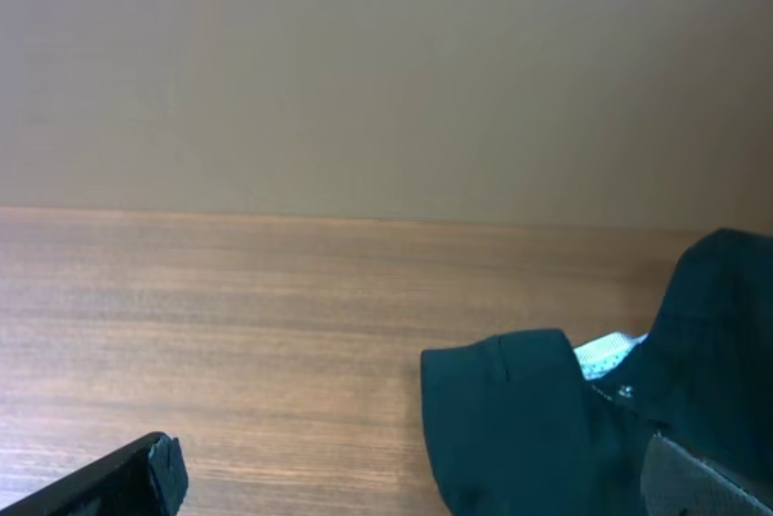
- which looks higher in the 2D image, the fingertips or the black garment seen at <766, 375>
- The black garment seen at <766, 375>.
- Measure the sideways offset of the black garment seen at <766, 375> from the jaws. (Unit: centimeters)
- Right by 22.0 cm.
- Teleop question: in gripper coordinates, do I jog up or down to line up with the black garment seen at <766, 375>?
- Down.
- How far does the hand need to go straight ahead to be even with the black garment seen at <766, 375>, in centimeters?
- 18.7 cm.
